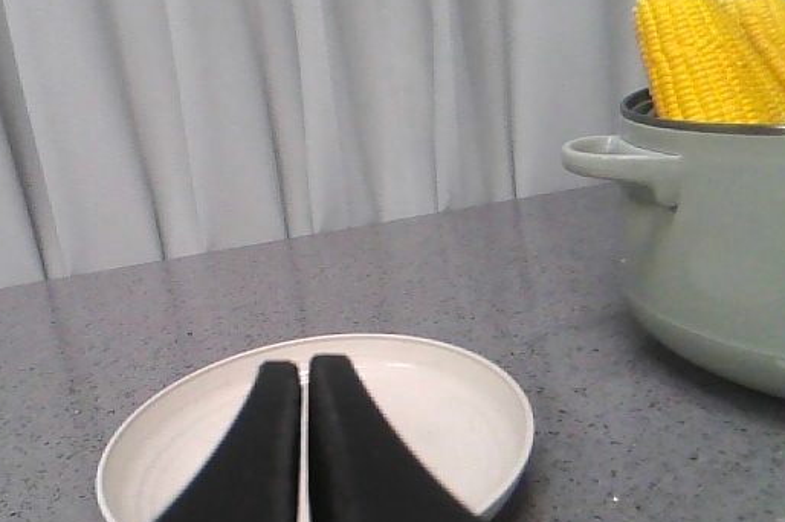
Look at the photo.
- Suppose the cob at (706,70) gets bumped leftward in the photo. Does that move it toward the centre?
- yes
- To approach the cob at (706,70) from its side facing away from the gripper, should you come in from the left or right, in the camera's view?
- right
